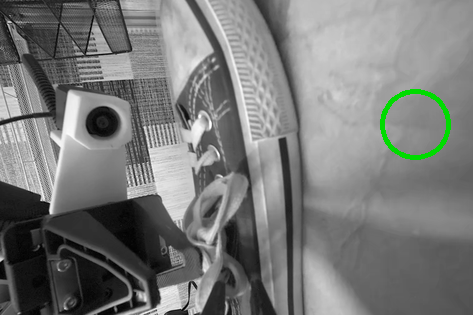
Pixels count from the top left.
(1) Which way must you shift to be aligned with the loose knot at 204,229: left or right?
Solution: left
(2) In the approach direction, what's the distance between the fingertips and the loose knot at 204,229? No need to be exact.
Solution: 2 cm
